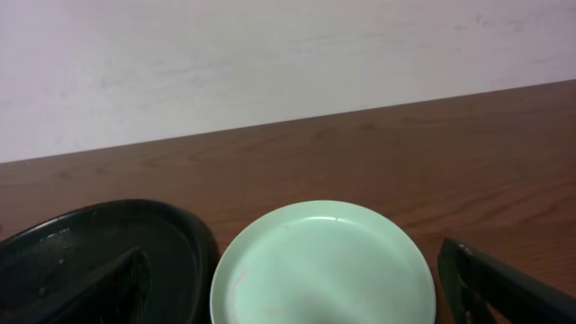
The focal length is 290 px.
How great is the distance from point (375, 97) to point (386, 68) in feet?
0.195

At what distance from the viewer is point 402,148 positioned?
46.0cm

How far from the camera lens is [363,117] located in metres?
0.580

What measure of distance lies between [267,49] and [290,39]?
0.046 metres

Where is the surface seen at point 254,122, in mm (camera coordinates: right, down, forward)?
(-67, -82, 633)

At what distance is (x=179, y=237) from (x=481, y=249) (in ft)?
1.088

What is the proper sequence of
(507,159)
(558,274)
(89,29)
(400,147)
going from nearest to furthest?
(558,274) < (507,159) < (400,147) < (89,29)

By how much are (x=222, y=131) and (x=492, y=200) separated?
19.51 inches

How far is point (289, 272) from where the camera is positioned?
0.934 feet

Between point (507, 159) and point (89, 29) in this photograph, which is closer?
point (507, 159)

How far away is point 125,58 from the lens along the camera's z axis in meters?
0.569

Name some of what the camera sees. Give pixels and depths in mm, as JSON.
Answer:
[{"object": "black tray", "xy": [100, 243], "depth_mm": 378}]

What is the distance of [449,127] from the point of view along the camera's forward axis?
49.0cm

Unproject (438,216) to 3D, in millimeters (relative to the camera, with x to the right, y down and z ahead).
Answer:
(172, 62, 325)

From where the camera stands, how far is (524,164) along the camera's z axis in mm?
375

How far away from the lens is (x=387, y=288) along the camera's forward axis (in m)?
0.253

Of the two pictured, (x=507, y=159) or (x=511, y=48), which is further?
(x=511, y=48)

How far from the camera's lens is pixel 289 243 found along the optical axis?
311 mm
